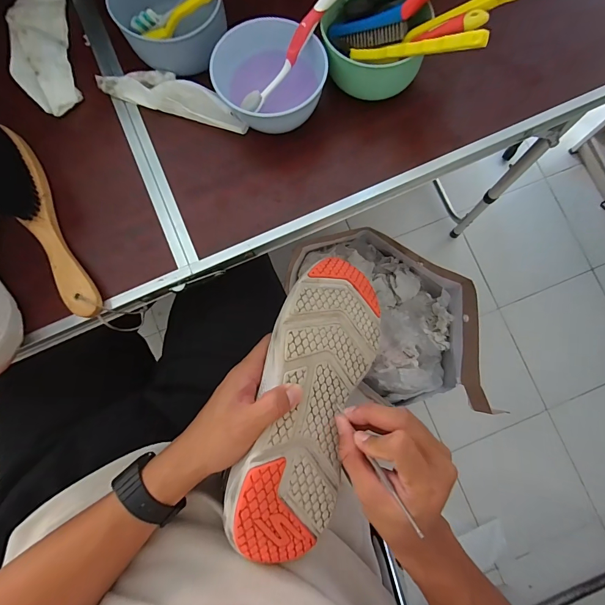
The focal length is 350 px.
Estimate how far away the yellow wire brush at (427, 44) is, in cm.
32.5
